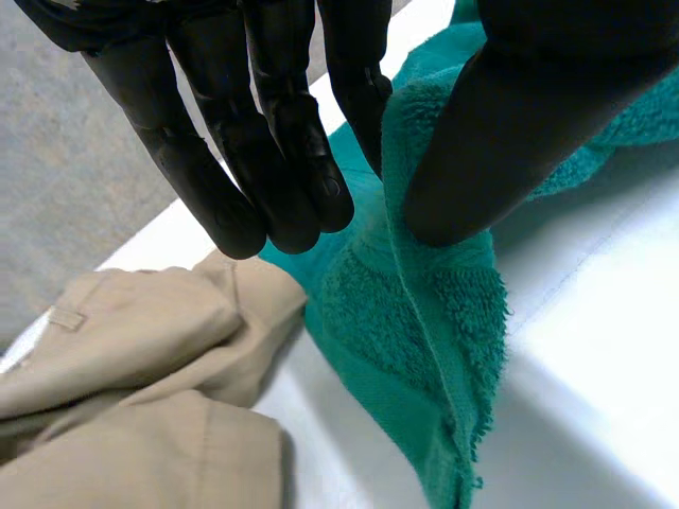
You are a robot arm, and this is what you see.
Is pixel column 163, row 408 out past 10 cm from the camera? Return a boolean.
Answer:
True
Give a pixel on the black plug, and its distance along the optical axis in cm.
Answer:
I can't spot any black plug.
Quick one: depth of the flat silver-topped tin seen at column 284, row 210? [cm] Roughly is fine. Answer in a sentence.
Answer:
There isn't a flat silver-topped tin in this view.
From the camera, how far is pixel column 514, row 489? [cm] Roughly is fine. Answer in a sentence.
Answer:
The distance from the camera to pixel column 514, row 489 comes out to 15 cm.
